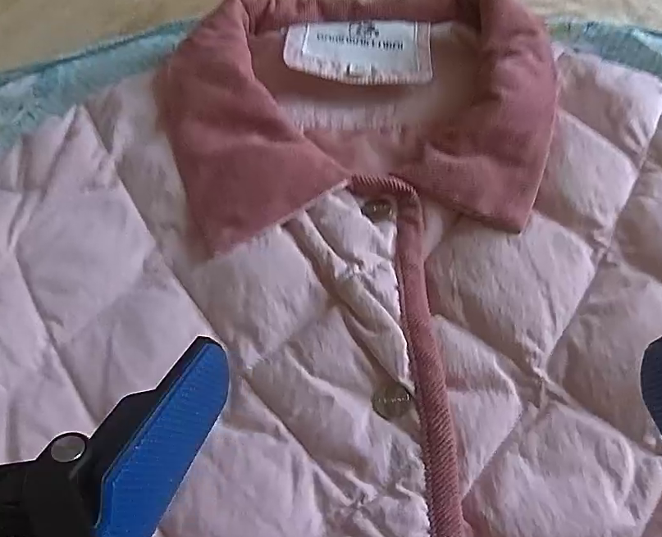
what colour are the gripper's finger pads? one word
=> Blue
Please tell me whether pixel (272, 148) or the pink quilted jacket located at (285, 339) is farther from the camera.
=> I think pixel (272, 148).
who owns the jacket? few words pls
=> Can't tell from the photo
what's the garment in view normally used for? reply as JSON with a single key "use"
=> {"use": "worn on the upper body to keep warm"}
